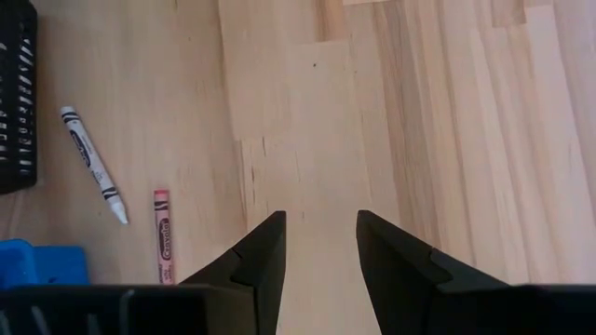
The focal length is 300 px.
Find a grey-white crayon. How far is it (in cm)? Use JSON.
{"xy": [89, 154], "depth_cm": 21.1}
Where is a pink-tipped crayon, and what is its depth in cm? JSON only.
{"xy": [160, 194], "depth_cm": 21.3}
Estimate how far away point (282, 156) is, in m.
0.219
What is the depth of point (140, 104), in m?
0.217
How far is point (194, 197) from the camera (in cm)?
21.5
